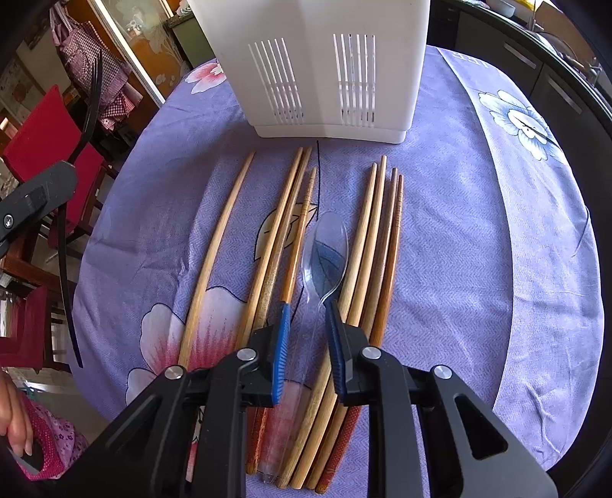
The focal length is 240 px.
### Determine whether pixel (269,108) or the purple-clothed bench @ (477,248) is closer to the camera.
The purple-clothed bench @ (477,248).

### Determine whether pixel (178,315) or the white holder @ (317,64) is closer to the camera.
The white holder @ (317,64).

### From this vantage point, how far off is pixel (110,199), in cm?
Around 21.9 centimeters.

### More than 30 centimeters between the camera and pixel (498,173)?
No.

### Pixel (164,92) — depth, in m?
Around 0.855 meters.

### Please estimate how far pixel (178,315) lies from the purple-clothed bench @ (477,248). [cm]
Around 21.5 centimeters.

